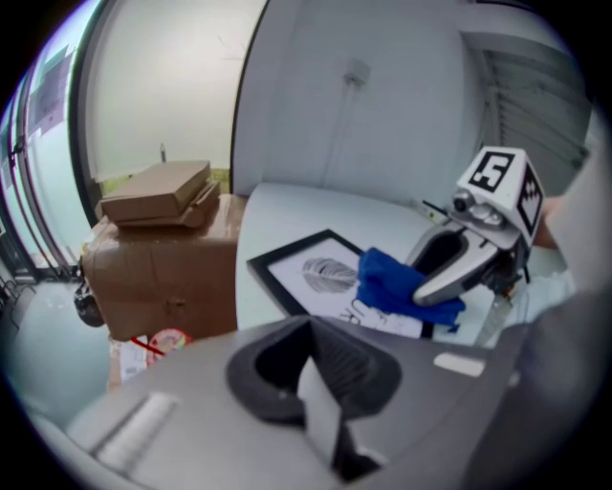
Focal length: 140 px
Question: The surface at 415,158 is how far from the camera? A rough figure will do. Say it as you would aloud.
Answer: five hundred ninety millimetres

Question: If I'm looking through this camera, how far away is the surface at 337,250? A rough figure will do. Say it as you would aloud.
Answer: two hundred ten millimetres

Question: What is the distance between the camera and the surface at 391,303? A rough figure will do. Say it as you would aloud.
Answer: one hundred thirty-one millimetres

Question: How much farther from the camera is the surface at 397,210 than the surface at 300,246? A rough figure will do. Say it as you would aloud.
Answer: three hundred seventy millimetres

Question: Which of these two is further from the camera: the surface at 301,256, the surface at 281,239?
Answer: the surface at 281,239

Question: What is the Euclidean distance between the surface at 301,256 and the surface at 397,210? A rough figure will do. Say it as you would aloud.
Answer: five hundred eighty-four millimetres

